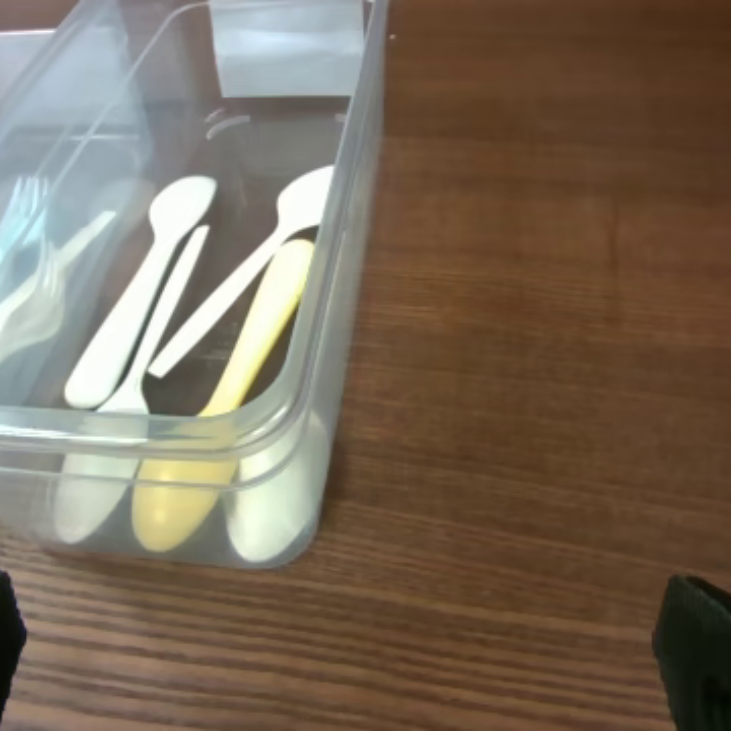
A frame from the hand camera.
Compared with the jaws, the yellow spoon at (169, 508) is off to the left.
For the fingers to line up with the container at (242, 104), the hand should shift 6.2 cm left.
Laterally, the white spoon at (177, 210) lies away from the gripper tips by 8.5 cm left.
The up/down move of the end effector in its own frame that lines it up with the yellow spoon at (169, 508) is 4.4 cm down.
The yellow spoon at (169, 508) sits 18.6 cm from the camera.
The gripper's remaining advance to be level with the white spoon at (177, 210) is 27.4 cm.
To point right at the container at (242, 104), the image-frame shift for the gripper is up.
